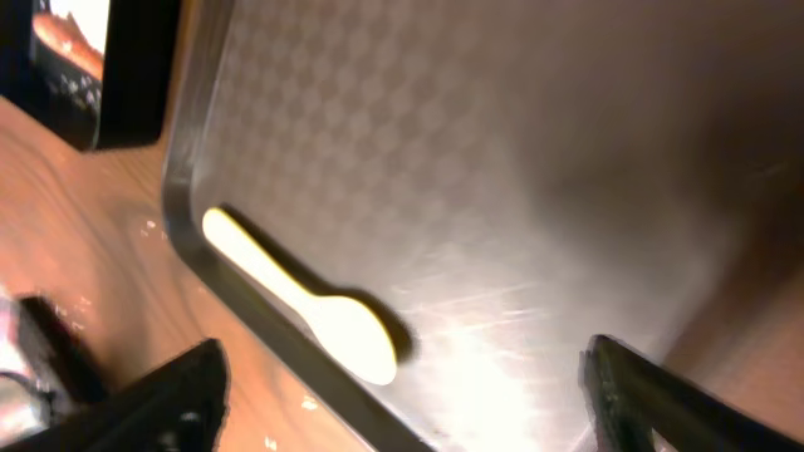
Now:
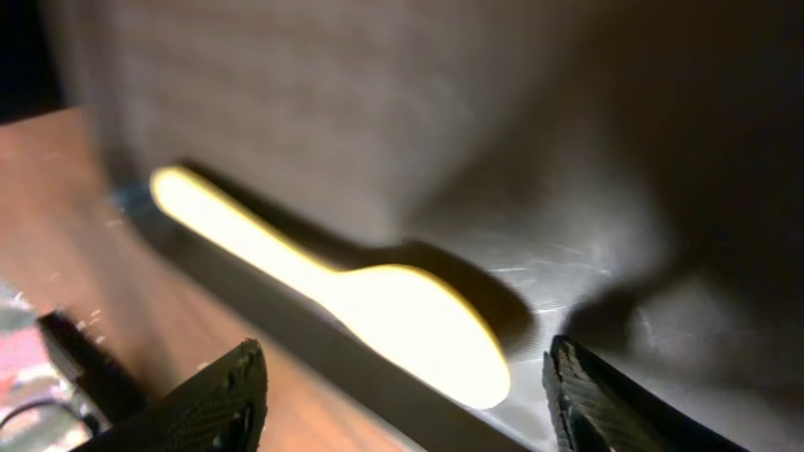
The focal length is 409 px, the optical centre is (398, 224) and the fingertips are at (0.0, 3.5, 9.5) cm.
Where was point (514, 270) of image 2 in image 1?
[411, 312]
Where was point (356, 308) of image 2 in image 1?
[322, 320]
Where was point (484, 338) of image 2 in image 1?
[388, 347]
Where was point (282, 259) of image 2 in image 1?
[281, 282]
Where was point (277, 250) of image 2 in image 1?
[279, 276]
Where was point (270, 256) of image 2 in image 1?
[273, 279]
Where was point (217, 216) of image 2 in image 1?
[243, 249]
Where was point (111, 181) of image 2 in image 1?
[160, 206]
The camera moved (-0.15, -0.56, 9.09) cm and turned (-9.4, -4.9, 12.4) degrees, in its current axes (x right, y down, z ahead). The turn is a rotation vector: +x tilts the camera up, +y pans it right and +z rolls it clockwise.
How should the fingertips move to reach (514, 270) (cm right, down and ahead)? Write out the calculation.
Same point in image 1: (411, 312)
Lens distortion: small
Corrected for the turn = (411, 312) rotated by (9.4, 4.9, -12.4) degrees = (457, 236)
Shift in x = 457 - 514 = -57 px
Pixels from centre = 457 - 398 = 59 px
Depth = (focal length · move right - pixels from centre · move ahead) / shift = (409 · (-0.15) - 59 · 9.09) / (-57) = (-61.35 - 536.31) / (-57) = -597.66 / (-57) = 10.5 cm
Right of the camera = (x - centre x) · depth / focal length = (514 - 398) · 10.5 / 409 = 3.0 cm
Down from the camera = (y - centre y) · depth / focal length = (270 - 224) · 10.5 / 409 = 1.2 cm
Offset = (right, down, depth) - fingertips = (3.0, 1.2, 10.5) - (0.0, 3.5, 9.5) = (3.0, -2.3, 1.0) cm
Is that point where the fingertips would close? no
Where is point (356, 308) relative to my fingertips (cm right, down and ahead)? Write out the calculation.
Same point in image 1: (322, 320)
Lens distortion: small
Corrected for the turn = (322, 320) rotated by (9.4, 4.9, -12.4) degrees = (373, 261)
Shift in y = 261 - 308 = -47 px
Pixels from centre = 261 - 224 = 37 px
Depth = (focal length · move down - pixels from centre · move ahead) / shift = (409 · (-0.56) - 37 · 9.09) / (-47) = (-229.04 - 336.33) / (-47) = -565.37 / (-47) = 12.0 cm
Right of the camera = (x - centre x) · depth / focal length = (356 - 398) · 12.0 / 409 = -1.2 cm
Down from the camera = (y - centre y) · depth / focal length = (308 - 224) · 12.0 / 409 = 2.5 cm
Offset = (right, down, depth) - fingertips = (-1.2, 2.5, 12.0) - (0.0, 3.5, 9.5) = (-1.2, -1.0, 2.5) cm
Is that point where the fingertips would close? no
